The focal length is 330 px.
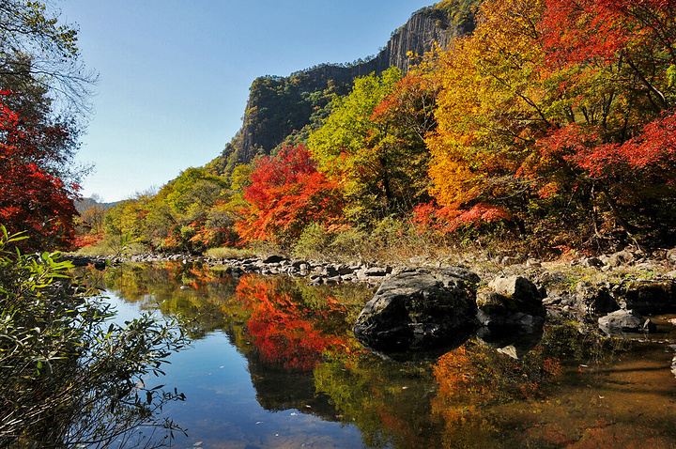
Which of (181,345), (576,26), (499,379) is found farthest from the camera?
(576,26)

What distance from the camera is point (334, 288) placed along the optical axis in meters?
10.5

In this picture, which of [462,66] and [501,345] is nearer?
[501,345]

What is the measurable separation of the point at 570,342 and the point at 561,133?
17.0 feet

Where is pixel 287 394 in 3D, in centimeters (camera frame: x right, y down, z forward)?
(-58, 196, 381)

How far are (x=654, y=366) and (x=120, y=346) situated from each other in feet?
17.9

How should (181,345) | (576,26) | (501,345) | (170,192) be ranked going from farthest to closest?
(170,192) > (576,26) > (501,345) > (181,345)

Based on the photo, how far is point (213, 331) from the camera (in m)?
6.49

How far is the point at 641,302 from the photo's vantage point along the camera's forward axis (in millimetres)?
6074

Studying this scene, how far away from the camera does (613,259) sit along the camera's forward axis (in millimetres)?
7828

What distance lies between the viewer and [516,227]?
11750 millimetres

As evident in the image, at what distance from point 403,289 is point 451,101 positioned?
7676mm

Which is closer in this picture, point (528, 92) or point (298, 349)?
point (298, 349)

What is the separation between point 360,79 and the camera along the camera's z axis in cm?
1733

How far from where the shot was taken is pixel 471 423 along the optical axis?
299 centimetres

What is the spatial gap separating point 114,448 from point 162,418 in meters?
0.60

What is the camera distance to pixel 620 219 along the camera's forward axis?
28.7 feet

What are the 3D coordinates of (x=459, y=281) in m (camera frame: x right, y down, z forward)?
(2.53, 1.18, 6.86)

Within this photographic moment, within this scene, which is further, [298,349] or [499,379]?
[298,349]

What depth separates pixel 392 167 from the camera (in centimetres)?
1546

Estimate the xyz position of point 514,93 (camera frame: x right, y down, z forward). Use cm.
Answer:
(465, -346, 872)

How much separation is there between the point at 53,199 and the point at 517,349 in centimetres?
1027

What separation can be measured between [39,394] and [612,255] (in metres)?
10.9
